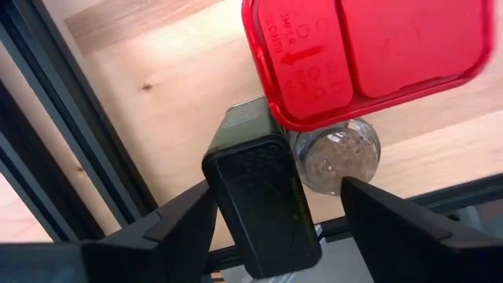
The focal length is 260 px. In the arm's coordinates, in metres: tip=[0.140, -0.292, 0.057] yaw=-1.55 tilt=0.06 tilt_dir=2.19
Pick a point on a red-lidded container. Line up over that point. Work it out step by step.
Red-lidded container: at (354, 56)
Where the gripper would land: (277, 188)
Offset right in the image ≈ 0.021 m
Offset up in the image ≈ 0.055 m
Image right, in the arm's axes = (cos(yaw), sin(yaw)) = (cos(-1.55), sin(-1.55)) = (0.021, -1.000)
Image up, in the arm's axes = (-sin(yaw), cos(yaw)) = (1.000, 0.021)
Move = offset right × image right + offset up × image up = 0.021 × (0.021, -1.000) + 0.055 × (1.000, 0.021) = (0.055, -0.020) m
Target = tip + move = (0.140, -0.292) + (0.055, -0.020) = (0.195, -0.312) m
Distance to move = √(0.055² + (-0.020)²) = 0.059 m
Lined up to begin with (within 0.02 m)? 0.059 ≥ 0.02, so no
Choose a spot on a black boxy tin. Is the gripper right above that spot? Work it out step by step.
Black boxy tin: at (248, 163)
Where the gripper would land: (277, 188)
Offset right in the image ≈ -0.011 m
Offset up in the image ≈ 0.019 m
Image right, in the arm's axes = (cos(yaw), sin(yaw)) = (cos(-1.55), sin(-1.55)) = (0.021, -1.000)
Image up, in the arm's axes = (-sin(yaw), cos(yaw)) = (1.000, 0.021)
Move = offset right × image right + offset up × image up = -0.011 × (0.021, -1.000) + 0.019 × (1.000, 0.021) = (0.019, 0.011) m
Target = tip + move = (0.140, -0.292) + (0.019, 0.011) = (0.159, -0.281) m
Distance to move = √(0.019² + 0.011²) = 0.022 m
Lined up (within 0.02 m)? 0.022 ≥ 0.02, so no
